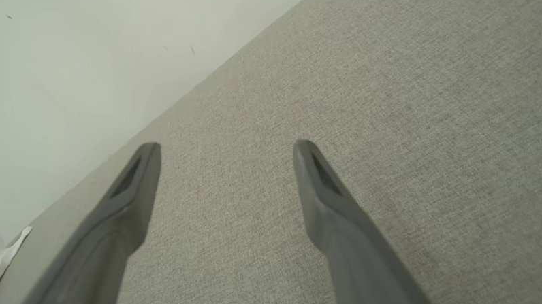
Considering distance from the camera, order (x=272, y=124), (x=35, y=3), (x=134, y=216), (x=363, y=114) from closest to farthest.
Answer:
(x=134, y=216)
(x=363, y=114)
(x=272, y=124)
(x=35, y=3)

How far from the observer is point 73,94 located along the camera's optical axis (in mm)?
614

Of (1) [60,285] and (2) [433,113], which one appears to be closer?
(1) [60,285]

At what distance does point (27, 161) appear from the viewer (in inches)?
27.30

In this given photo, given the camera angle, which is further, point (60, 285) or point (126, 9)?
point (126, 9)

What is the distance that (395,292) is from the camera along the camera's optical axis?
65 mm

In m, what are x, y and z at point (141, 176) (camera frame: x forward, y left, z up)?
(0.094, 0.038, -0.007)

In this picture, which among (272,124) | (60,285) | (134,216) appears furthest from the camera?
(272,124)

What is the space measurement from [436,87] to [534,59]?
1.83 inches

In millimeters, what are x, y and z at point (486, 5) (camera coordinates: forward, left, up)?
(217, -136, 93)

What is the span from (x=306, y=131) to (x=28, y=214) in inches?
33.94

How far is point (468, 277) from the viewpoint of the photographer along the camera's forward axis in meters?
0.143

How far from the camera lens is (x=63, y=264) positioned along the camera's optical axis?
2.61 inches

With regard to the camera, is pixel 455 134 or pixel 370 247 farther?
pixel 455 134

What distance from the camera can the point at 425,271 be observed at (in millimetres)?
154

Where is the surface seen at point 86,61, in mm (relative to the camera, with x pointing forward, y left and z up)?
(581, 342, 169)

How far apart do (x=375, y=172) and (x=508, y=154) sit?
6.1 centimetres

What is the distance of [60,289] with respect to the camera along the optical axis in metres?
0.062

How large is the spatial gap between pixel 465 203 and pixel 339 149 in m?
0.077

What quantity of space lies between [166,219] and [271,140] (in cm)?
11.5

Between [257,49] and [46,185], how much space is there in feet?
2.158

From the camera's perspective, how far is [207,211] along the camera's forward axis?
0.837ft

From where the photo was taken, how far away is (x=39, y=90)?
600mm
